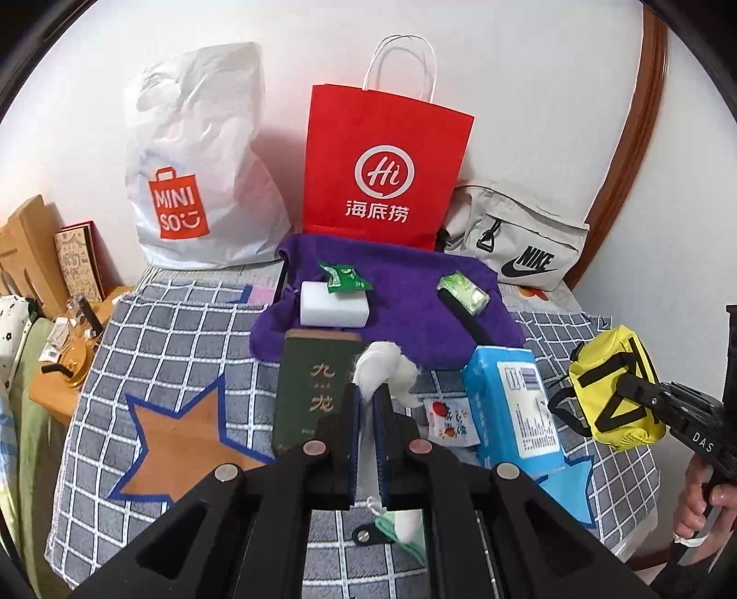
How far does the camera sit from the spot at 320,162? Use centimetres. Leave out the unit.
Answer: 35.0
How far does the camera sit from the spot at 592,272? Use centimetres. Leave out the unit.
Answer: 59.7
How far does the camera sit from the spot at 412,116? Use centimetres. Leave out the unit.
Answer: 30.4
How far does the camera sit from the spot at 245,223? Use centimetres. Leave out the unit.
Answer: 33.7
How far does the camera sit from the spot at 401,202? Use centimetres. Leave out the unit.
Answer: 40.2
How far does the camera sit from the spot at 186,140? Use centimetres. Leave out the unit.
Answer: 22.2
